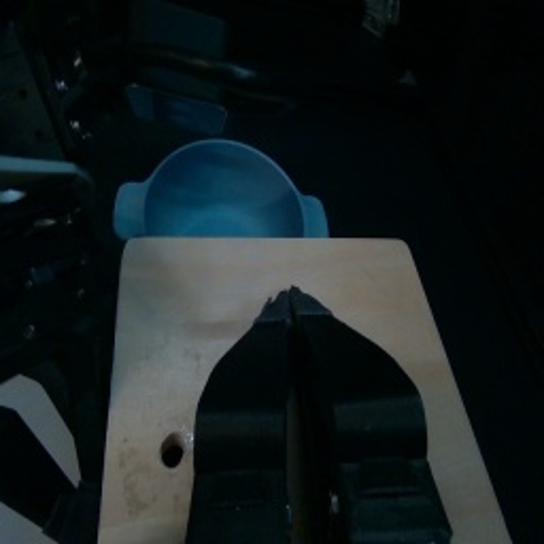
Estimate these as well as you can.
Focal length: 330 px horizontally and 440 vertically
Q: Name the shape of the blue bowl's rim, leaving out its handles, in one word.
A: round
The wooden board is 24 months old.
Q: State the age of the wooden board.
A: 24 months
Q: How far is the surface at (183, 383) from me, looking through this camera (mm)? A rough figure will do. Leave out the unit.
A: 129
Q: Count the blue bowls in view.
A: one bowl
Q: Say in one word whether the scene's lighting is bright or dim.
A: dim
